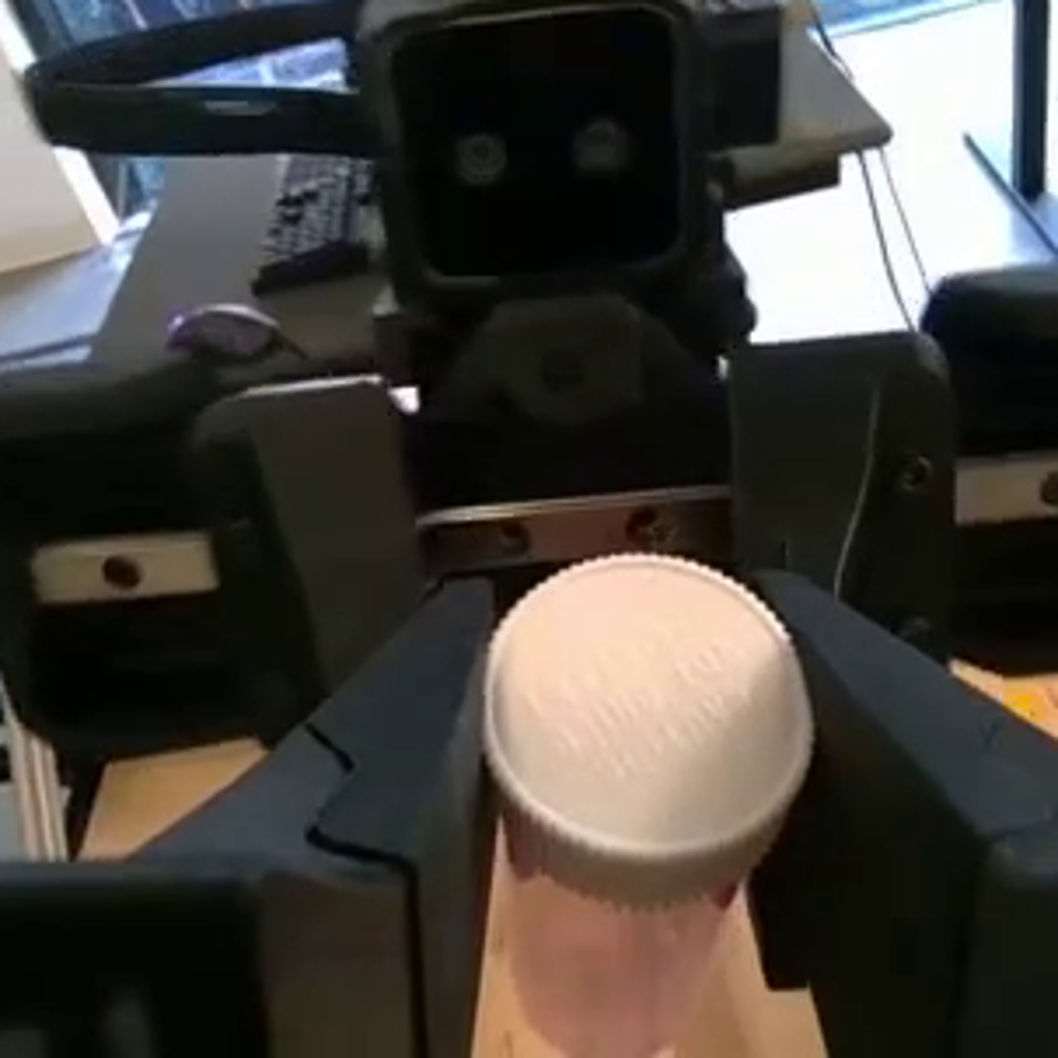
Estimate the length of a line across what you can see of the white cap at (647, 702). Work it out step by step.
True size ≈ 2.7 cm
Endpoints: (647, 556), (647, 906)
Apparent size = 906 − 556 = 350 px
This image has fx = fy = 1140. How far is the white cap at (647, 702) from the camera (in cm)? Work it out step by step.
Depth = focal length × true size ÷ apparent size = 1140 × 2.7 ÷ 350 = 8.8 cm
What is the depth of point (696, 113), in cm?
15.6
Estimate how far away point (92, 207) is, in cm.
345.6
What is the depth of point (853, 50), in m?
3.544
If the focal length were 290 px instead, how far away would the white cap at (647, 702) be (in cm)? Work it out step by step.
Depth = focal length × true size ÷ apparent size = 290 × 2.7 ÷ 350 = 2.2 cm
